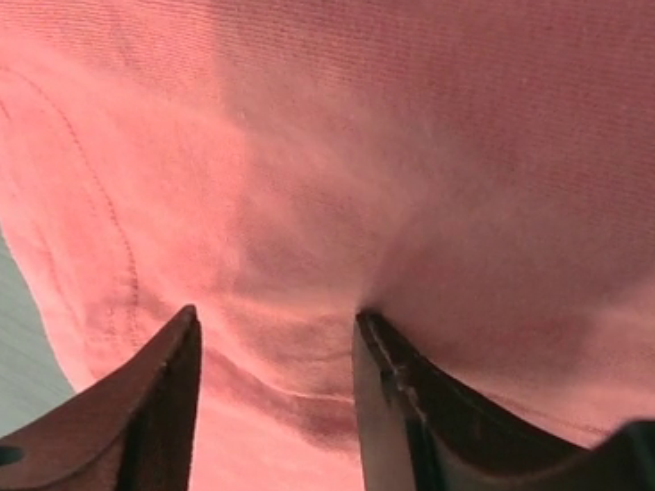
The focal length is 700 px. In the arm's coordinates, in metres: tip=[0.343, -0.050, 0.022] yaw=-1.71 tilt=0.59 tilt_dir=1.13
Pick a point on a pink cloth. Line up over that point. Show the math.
Pink cloth: pixel (548, 124)
Spot straight below the gripper: (285, 321)
Offset right in the picture ≈ 0.042 m
Offset up in the picture ≈ 0.066 m
Picture right, in the arm's axes = (cos(yaw), sin(yaw)) = (cos(-1.71), sin(-1.71)) = (-0.139, -0.990)
Picture up, in the arm's axes = (-sin(yaw), cos(yaw)) = (0.990, -0.139)
Move = offset right × picture right + offset up × picture up = 0.042 × (-0.139, -0.990) + 0.066 × (0.990, -0.139) = (0.060, -0.051) m
Goal = tip + move = (0.343, -0.050) + (0.060, -0.051) = (0.403, -0.101) m
Distance to move = √(0.060² + (-0.051)²) = 0.079 m
Already lined up (within 0.02 m)? 0.079 ≥ 0.02, so no
